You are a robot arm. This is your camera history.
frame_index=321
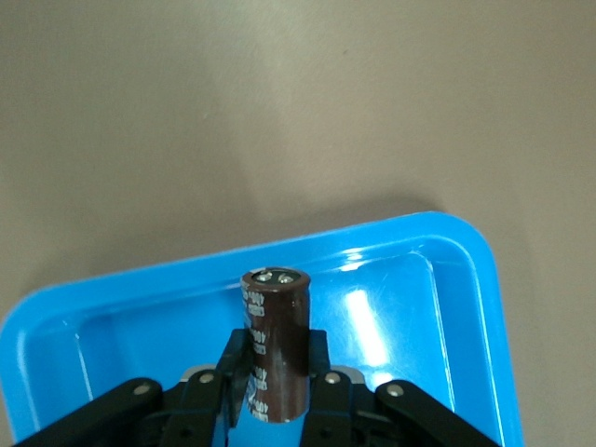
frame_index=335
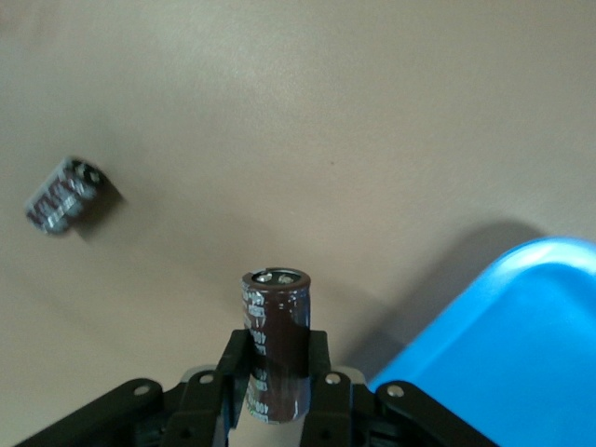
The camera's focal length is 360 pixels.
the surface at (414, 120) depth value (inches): 8.2
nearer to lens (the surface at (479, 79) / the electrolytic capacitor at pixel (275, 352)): electrolytic capacitor at pixel (275, 352)
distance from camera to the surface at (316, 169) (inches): 8.8
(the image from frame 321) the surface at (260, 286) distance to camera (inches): 5.6
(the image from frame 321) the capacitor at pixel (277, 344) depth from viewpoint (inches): 5.7
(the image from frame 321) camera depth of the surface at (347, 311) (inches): 8.5
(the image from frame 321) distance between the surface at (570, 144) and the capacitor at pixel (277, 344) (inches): 8.5
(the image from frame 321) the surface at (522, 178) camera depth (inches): 8.7
